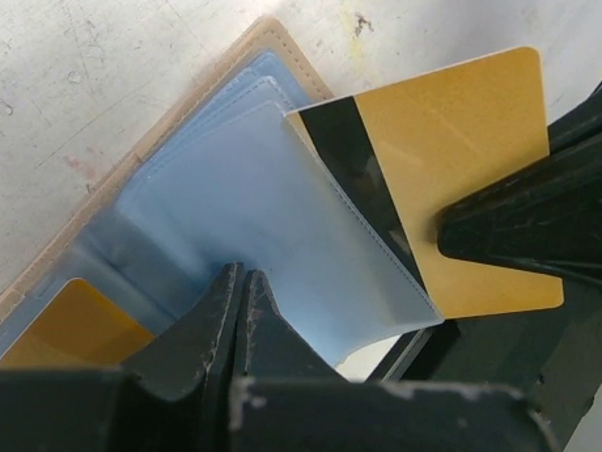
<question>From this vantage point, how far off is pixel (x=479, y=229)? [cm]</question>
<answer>12.5 cm from the camera.</answer>
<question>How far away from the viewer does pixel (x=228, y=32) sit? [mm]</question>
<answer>Approximately 142 mm.</answer>
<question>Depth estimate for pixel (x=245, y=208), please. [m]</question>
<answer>Depth: 0.148 m.</answer>
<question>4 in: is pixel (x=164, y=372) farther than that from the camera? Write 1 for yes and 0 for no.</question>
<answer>0</answer>
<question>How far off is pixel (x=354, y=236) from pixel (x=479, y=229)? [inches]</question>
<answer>approx 1.6 in</answer>
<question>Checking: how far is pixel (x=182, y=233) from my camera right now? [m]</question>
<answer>About 0.141 m.</answer>
